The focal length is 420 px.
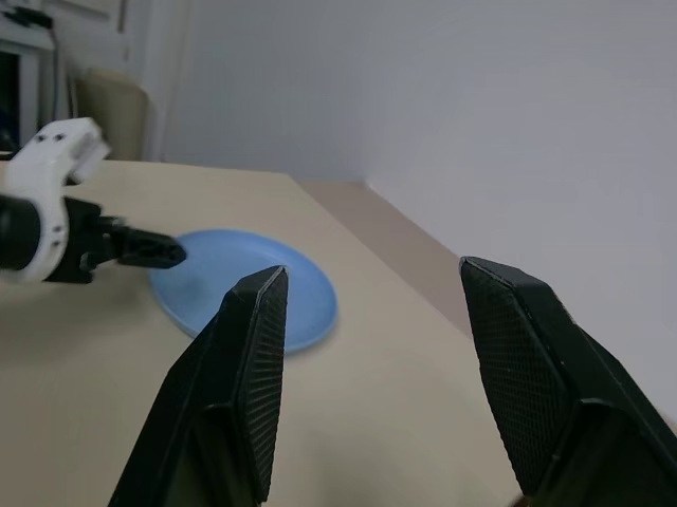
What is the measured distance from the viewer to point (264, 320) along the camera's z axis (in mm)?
75

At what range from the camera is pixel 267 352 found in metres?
0.07

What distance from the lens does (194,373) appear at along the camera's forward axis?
6.4 centimetres

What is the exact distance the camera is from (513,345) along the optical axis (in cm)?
7.2

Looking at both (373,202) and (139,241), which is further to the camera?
(373,202)

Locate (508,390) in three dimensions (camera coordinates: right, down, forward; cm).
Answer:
(3.1, 2.5, 7.5)

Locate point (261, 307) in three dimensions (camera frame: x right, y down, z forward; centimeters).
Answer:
(-1.3, 1.0, 7.5)

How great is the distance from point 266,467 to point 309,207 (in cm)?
64.8

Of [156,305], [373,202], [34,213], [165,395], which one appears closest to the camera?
[165,395]

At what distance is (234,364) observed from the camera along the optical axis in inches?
2.51

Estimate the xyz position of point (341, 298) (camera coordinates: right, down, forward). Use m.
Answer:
(0.009, 0.054, 0.499)

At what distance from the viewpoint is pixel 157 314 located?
1.197ft

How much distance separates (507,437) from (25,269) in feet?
0.93

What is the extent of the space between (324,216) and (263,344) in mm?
631

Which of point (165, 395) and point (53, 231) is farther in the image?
point (53, 231)

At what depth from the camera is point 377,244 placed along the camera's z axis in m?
0.68

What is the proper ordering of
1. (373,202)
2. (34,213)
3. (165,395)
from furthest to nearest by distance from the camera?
(373,202), (34,213), (165,395)

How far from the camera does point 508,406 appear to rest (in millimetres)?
75

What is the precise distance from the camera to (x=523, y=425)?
0.07m

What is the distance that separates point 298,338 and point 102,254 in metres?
0.18

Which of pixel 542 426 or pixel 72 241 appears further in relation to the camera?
pixel 72 241
